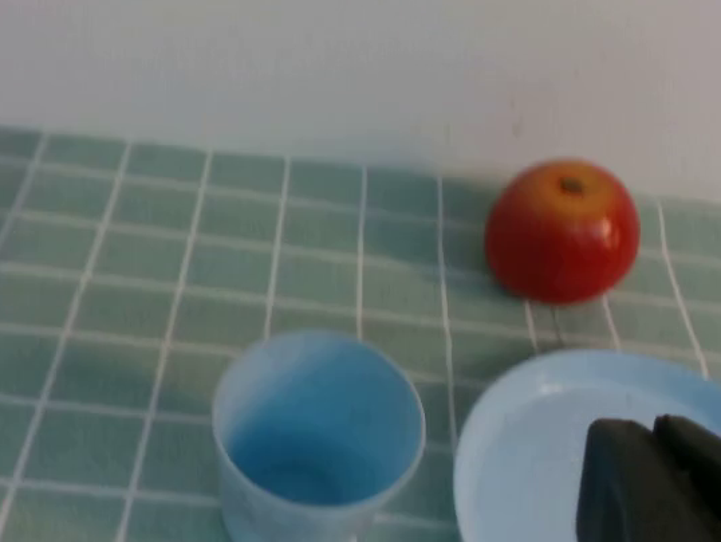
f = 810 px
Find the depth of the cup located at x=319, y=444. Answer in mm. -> About 356 mm
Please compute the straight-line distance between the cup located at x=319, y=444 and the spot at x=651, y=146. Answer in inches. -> About 12.1 in
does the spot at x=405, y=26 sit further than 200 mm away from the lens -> Yes
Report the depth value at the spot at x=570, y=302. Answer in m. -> About 0.457 m
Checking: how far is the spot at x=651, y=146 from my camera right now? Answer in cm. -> About 52.7 cm
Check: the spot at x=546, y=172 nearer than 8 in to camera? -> No
